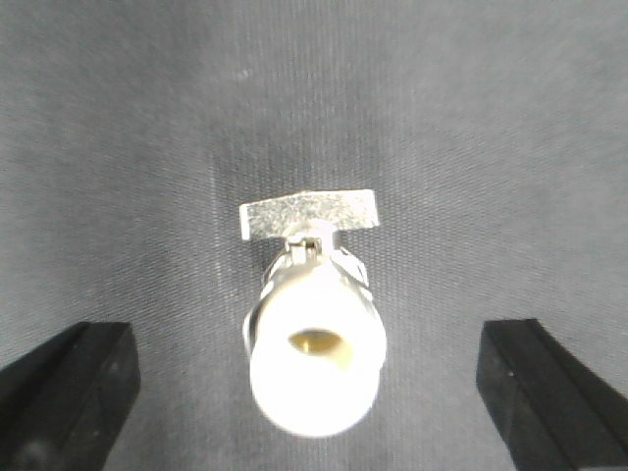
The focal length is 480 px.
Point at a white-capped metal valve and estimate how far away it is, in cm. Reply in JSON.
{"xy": [315, 336], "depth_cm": 13.6}
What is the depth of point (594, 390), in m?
0.08
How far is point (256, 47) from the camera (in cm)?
19.4
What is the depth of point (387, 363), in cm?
21.3
